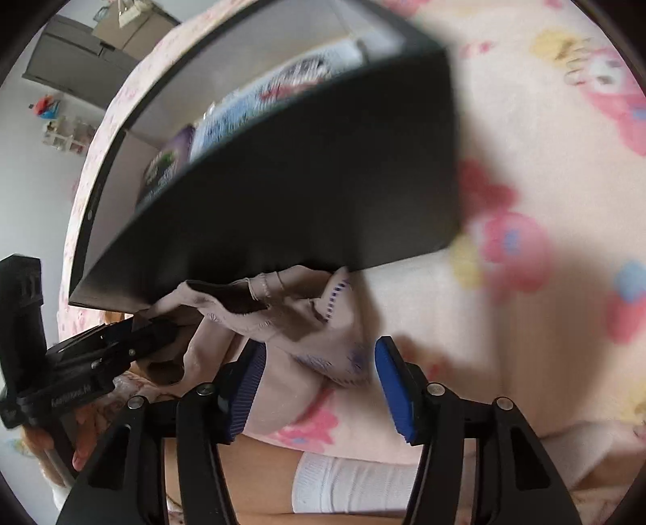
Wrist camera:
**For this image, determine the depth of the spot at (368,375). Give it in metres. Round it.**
0.12 m

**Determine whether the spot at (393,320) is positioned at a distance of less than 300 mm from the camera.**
yes

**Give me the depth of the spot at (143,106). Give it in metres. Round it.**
0.17 m

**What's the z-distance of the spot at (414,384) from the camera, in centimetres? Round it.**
8 cm

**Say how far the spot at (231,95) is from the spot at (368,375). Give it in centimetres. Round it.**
24 cm

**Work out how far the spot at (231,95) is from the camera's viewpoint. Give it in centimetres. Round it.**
17 cm

